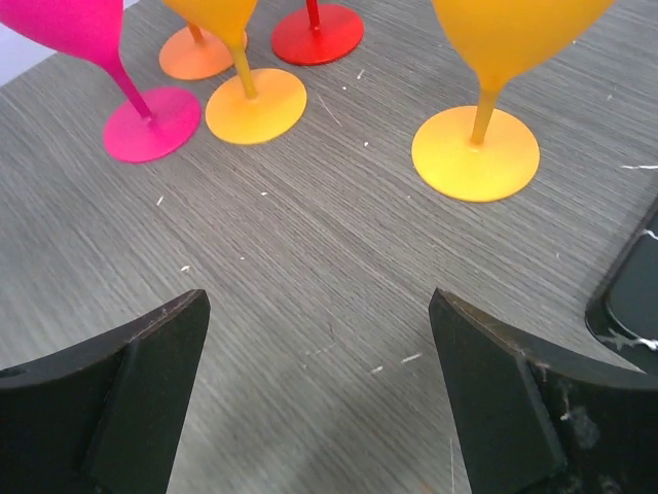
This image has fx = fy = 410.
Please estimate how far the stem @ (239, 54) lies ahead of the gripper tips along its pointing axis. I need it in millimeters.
About 171 millimetres

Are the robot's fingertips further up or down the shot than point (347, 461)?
Up

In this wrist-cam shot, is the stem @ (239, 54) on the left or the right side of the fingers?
Left

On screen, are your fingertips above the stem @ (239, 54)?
No

